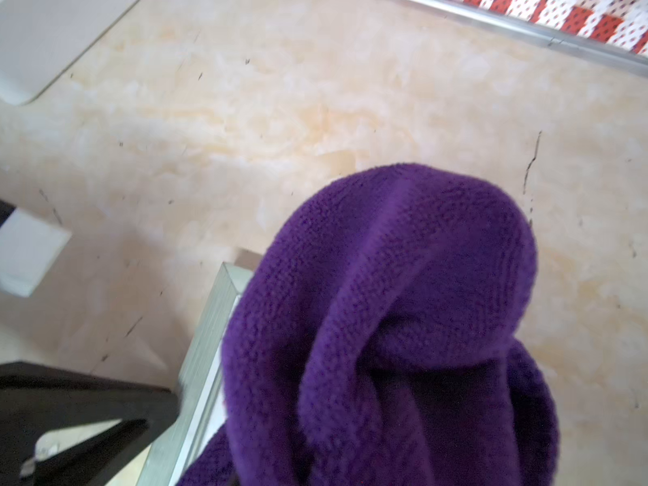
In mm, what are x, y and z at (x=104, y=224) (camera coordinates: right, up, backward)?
(-184, 14, -223)

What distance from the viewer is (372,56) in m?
0.285

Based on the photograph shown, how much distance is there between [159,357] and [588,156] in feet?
1.283

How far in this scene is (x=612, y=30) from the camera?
29.6 centimetres

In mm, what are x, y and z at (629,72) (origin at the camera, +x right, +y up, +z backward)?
(318, 165, -288)

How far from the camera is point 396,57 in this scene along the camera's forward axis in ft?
0.935

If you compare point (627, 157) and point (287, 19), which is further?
point (287, 19)

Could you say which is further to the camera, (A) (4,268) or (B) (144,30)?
(B) (144,30)

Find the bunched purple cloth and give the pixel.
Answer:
[392,315]

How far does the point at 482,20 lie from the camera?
312 millimetres

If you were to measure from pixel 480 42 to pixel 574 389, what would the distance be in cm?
31.3

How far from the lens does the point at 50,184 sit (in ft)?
0.770

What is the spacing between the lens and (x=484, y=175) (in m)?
0.242

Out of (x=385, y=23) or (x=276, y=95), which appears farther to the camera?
(x=385, y=23)

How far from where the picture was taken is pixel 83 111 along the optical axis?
0.851 ft

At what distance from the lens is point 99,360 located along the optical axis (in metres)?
0.192

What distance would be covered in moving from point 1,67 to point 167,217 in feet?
0.615

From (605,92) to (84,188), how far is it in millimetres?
503
